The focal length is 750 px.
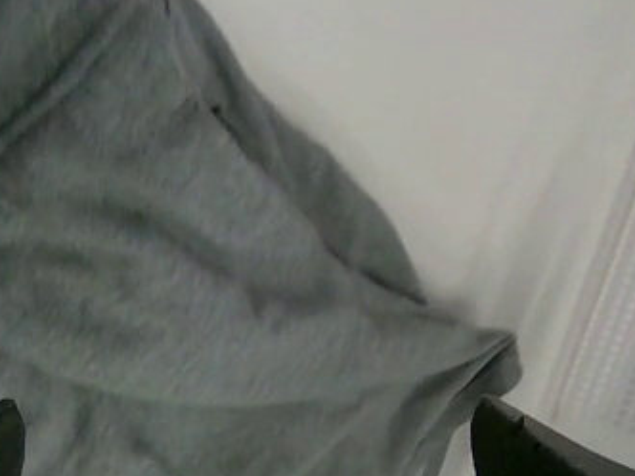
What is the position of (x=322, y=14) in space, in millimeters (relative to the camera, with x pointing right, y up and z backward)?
(1, 97, -337)

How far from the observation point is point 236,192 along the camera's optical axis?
0.853 feet

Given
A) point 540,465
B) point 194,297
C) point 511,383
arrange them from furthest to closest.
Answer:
point 511,383, point 194,297, point 540,465

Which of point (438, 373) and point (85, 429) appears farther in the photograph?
point (438, 373)

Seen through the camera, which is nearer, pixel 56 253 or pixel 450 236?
pixel 56 253

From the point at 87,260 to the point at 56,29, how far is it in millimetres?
67

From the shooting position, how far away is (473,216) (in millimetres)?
496

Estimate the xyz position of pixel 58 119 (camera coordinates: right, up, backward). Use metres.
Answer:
(-0.072, 0.033, -0.203)

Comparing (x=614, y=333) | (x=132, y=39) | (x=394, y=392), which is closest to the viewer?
(x=132, y=39)

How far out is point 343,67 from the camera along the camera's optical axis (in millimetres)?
358

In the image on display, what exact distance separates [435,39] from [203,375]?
231 mm

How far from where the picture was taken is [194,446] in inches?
12.08

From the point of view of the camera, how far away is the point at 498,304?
565 millimetres

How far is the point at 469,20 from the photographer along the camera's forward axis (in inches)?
16.86

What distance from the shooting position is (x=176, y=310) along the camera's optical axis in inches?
9.82

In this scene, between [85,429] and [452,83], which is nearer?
[85,429]

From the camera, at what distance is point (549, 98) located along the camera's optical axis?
0.533m

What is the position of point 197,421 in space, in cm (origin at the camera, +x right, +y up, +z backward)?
(-5.1, -7.7, -30.4)

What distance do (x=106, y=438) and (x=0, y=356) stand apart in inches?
2.37

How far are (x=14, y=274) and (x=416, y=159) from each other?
264mm

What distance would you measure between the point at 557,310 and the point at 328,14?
413mm

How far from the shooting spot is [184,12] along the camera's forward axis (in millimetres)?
275

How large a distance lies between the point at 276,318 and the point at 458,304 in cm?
25.0
